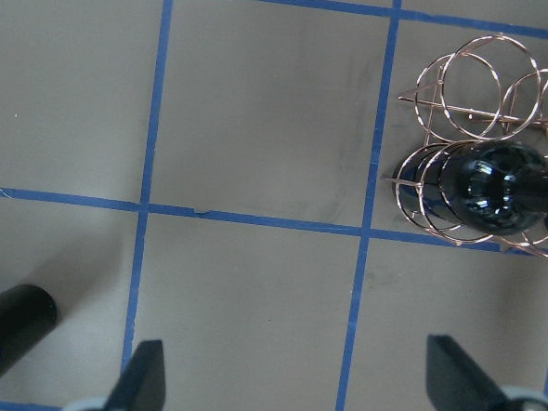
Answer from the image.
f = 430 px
Q1. How far do I need to slide sideways to line up with the bottle at (492, 187) (m)? Format: JSON Positive means right.
A1. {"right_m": 0.151}

Q2. How far away along the pointing direction is the bottle at (492, 187) from the gripper fingertips (m)? Format: JSON
A2. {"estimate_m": 0.149}

